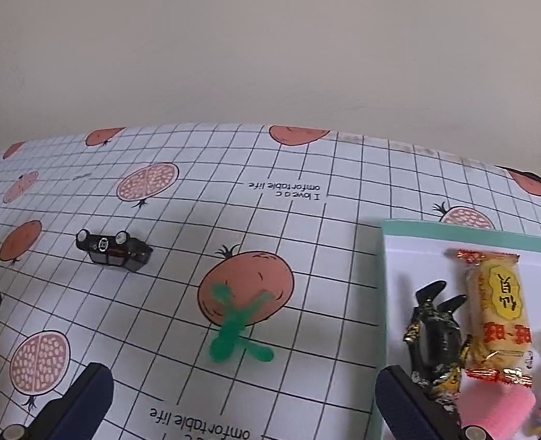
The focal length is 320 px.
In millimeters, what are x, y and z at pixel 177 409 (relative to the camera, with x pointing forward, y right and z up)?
(165, -57, -116)

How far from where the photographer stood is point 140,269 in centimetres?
24.5

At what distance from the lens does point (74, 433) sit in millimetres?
60

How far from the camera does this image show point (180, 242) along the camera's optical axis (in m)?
0.261

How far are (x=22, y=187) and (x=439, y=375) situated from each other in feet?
1.787

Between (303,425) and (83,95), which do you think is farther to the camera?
(83,95)

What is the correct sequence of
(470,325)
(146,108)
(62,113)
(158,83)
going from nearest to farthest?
(470,325), (158,83), (146,108), (62,113)

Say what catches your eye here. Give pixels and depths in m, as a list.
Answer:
- yellow snack packet (497, 312): 0.161 m
- pink roller (494, 407): 0.130 m
- teal-rimmed white tray (387, 301): 0.172 m
- small black toy car (113, 250): 0.225 m

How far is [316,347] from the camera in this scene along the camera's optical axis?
189 millimetres

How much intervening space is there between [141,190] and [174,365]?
0.198m

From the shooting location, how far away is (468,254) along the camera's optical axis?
0.673ft

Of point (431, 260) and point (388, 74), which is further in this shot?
point (388, 74)

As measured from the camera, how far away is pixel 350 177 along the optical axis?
299 millimetres

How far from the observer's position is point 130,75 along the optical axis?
414 millimetres

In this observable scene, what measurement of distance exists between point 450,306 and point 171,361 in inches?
7.52

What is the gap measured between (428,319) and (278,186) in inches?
7.11

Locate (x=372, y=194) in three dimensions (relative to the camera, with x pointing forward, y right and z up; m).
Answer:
(0.282, 0.094, 0.025)

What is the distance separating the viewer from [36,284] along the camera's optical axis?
245mm
